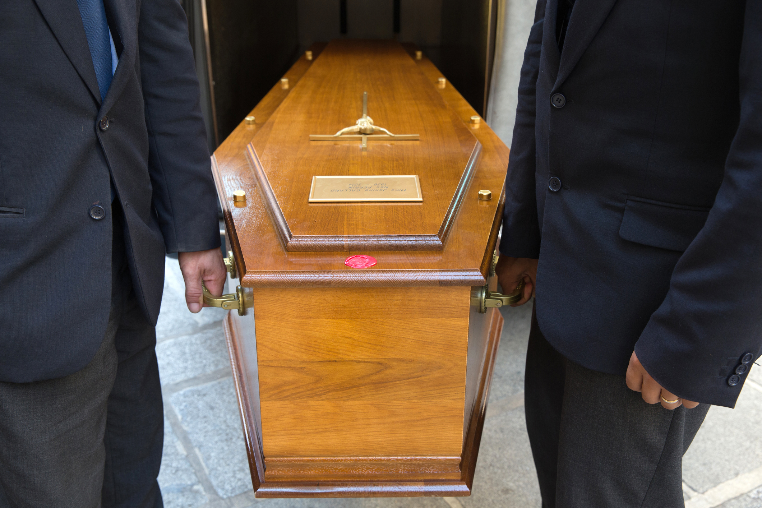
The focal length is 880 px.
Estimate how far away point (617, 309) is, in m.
1.350
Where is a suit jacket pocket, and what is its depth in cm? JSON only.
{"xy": [661, 223], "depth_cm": 129.4}
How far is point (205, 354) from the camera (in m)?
2.694
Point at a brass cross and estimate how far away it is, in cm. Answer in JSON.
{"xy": [363, 130], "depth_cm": 204.0}
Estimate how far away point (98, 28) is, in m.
1.348
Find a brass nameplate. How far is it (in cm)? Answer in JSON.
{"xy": [366, 188], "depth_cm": 170.3}
